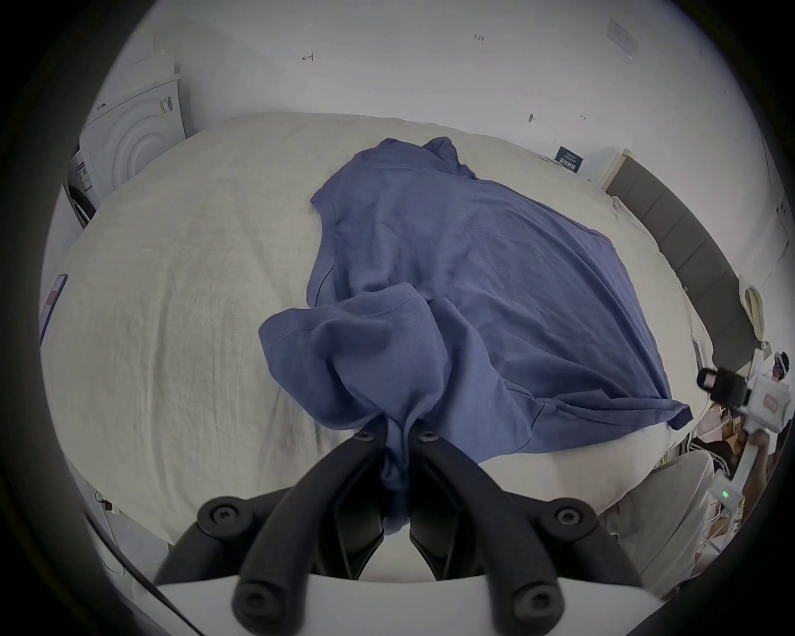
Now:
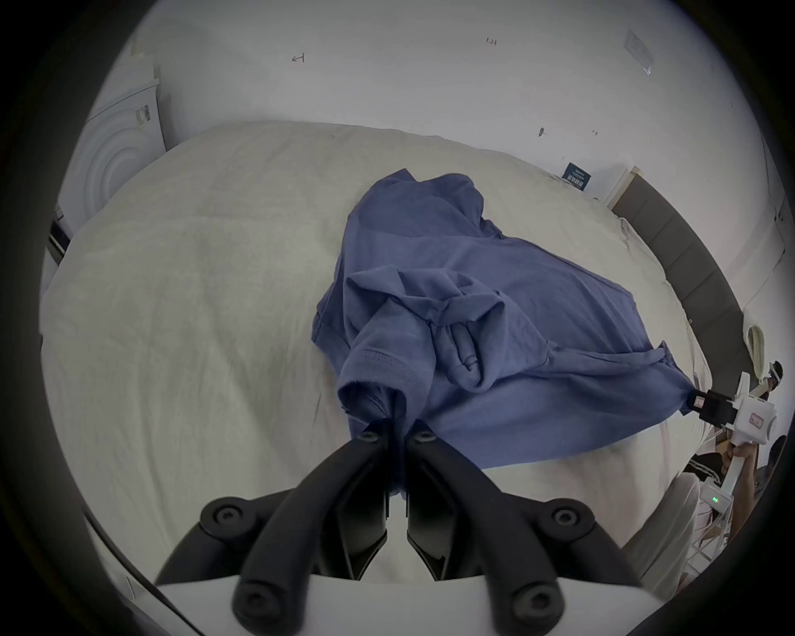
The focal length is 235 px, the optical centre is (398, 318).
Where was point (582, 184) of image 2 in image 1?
[575, 166]
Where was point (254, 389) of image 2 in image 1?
[267, 258]
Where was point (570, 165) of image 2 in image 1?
[562, 149]
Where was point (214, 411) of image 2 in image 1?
[231, 275]
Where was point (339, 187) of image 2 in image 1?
[343, 152]
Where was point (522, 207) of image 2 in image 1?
[503, 172]
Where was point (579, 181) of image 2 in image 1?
[571, 164]
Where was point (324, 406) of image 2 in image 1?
[319, 266]
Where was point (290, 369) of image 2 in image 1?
[297, 246]
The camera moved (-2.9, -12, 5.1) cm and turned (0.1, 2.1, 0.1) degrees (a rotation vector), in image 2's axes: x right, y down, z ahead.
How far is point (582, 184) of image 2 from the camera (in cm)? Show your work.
In image 1: (575, 166)
Lens distortion: too large to triangulate
Depth ≈ 82.2 cm
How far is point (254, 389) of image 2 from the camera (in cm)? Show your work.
In image 1: (267, 258)
Lens distortion: too large to triangulate
Depth ≈ 16.2 cm
